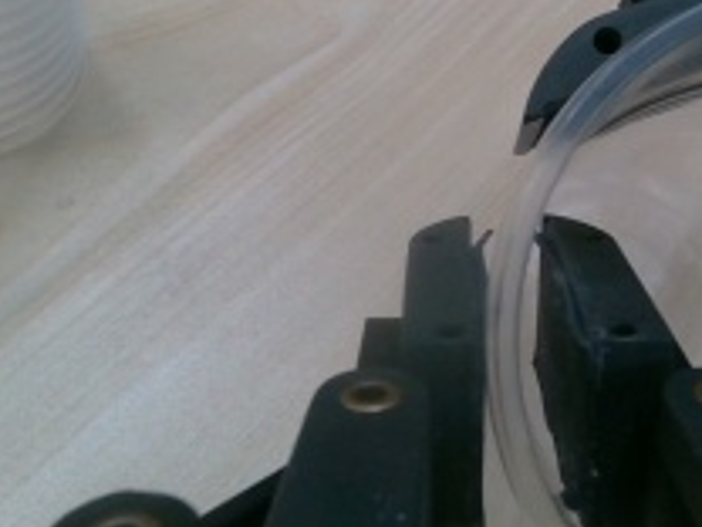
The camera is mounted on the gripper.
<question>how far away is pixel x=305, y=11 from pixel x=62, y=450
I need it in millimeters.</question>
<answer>145</answer>
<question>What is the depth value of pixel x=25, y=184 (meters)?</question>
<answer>0.178</answer>
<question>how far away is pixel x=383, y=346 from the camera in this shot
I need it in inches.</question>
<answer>3.4</answer>
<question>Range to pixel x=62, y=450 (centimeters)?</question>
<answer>15.1</answer>
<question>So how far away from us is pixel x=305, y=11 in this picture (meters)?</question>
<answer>0.229</answer>
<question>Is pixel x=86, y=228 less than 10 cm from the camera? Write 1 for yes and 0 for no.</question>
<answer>0</answer>
